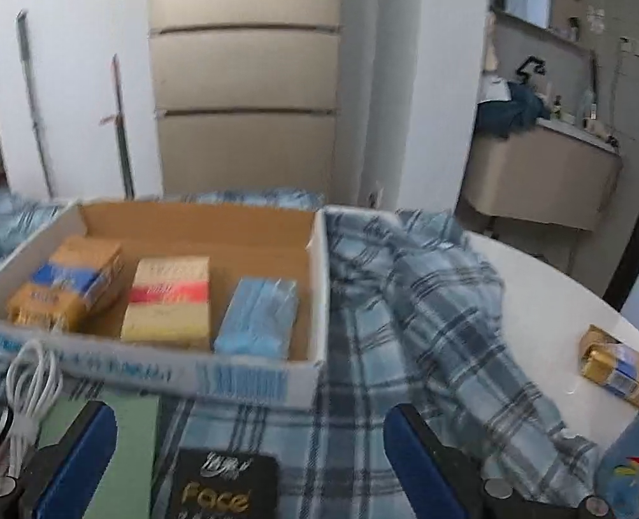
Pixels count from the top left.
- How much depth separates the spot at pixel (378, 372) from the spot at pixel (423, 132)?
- 0.98 meters.
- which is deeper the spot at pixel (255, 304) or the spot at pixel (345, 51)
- The spot at pixel (345, 51).
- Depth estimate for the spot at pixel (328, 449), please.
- 0.19 meters.
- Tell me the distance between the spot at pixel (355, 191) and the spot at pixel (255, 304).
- 1.60 meters.
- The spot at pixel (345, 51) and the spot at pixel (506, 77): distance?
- 0.75 meters.
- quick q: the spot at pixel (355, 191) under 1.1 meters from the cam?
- No.
